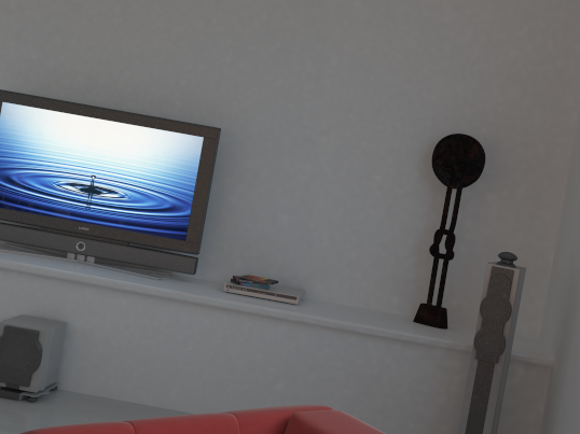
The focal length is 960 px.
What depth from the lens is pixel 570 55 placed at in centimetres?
558

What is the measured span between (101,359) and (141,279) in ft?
1.58

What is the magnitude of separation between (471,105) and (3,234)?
286 centimetres

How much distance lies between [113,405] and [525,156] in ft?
8.99

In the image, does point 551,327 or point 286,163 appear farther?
point 286,163

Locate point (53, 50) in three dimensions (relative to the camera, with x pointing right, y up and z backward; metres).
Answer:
(-1.43, 1.02, -5.98)

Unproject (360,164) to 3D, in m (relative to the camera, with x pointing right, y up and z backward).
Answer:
(0.43, 0.32, -5.76)

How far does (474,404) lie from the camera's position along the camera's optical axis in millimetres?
4810

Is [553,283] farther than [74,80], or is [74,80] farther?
[74,80]

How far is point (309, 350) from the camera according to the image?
5.24 metres

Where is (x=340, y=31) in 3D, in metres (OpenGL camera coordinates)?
(0.30, 1.12, -5.75)

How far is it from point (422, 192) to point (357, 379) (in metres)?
1.23

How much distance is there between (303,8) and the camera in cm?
578

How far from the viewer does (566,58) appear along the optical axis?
220 inches

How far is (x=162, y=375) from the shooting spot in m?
5.34

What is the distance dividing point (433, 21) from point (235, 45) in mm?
1211

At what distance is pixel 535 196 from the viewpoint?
564cm

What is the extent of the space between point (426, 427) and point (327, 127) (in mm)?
1862

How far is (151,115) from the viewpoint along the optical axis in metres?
5.92

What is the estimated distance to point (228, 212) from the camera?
19.3 feet
